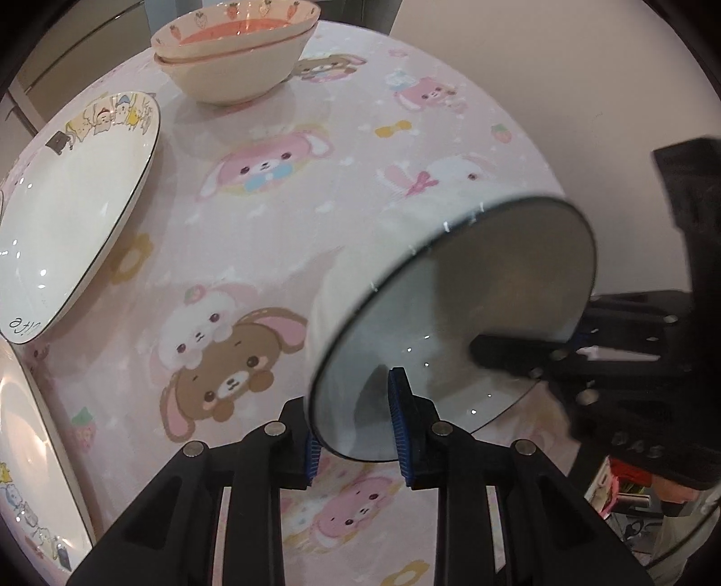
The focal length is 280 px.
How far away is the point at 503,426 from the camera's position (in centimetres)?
14.9

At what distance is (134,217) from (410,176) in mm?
188

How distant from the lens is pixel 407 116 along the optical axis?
186 mm

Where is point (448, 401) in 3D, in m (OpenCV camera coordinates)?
(0.048, 0.052, 0.138)

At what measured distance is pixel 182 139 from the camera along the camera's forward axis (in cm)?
14.4

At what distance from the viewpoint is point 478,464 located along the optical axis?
61mm

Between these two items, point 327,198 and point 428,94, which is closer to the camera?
point 327,198

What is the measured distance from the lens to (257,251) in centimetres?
14.0

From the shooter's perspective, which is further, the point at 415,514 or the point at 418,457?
the point at 415,514

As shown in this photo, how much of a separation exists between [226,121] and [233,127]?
0.42 inches

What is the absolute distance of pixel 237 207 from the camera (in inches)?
5.63

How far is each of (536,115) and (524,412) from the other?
41.2cm

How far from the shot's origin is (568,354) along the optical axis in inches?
3.55

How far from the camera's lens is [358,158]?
0.166 m

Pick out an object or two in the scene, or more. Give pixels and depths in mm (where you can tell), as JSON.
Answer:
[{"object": "nested pink bowls", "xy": [235, 49]}, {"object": "tilted white bowl", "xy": [454, 324], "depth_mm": 140}]

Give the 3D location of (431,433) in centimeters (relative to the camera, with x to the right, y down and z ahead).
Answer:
(2.2, 3.9, 7.6)

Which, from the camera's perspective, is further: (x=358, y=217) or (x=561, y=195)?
(x=561, y=195)

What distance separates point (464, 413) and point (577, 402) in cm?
7.5
